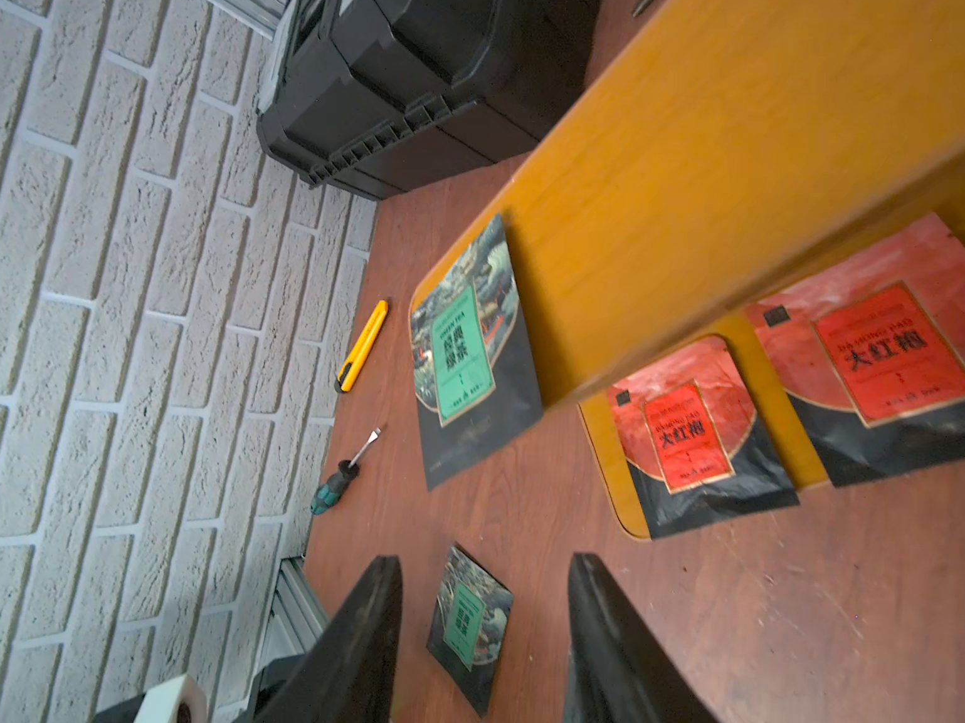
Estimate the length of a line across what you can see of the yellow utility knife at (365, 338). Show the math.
Physical span ≈ 14.8 cm
Edges: (338, 391), (386, 300)
Span in the image = √((386 − 338)² + (391 − 300)²) = 103 px
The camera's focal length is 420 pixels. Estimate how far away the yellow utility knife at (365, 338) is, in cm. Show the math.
Depth = focal length × physical span / span in the image = 420 × 14.8 / 103 = 60.3 cm
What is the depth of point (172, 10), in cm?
54.1
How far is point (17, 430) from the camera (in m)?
0.478
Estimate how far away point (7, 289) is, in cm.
46.5
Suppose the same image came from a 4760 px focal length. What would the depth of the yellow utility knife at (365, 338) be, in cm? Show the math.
Depth = focal length × physical span / span in the image = 4760 × 14.8 / 103 = 684.0 cm
